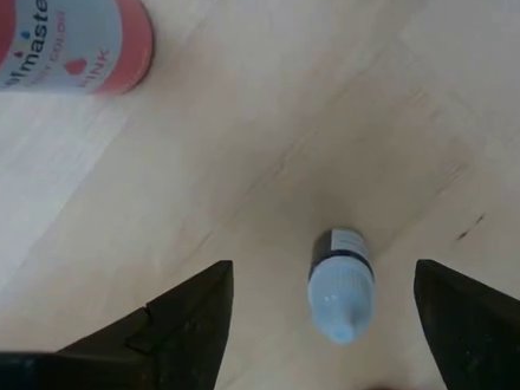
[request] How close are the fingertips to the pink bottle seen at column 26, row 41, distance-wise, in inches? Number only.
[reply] 3.4
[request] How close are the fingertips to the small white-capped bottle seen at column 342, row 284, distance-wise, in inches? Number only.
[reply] 0.4
